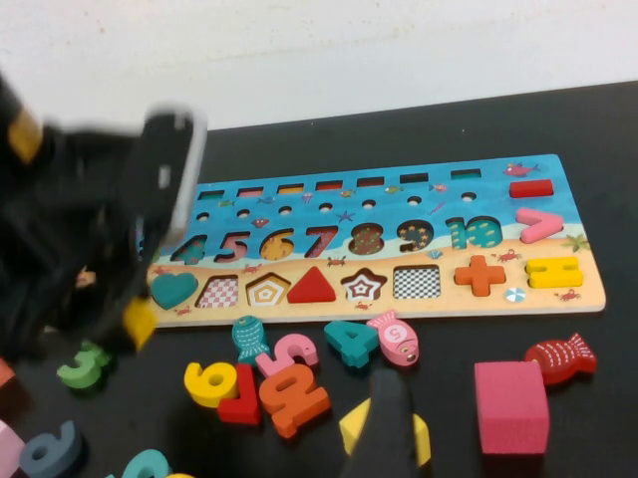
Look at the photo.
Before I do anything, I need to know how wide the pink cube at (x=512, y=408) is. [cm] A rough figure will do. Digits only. 3
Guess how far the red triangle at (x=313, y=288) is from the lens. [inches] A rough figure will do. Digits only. 16
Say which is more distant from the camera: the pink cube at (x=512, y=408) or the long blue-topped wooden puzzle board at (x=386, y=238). long blue-topped wooden puzzle board
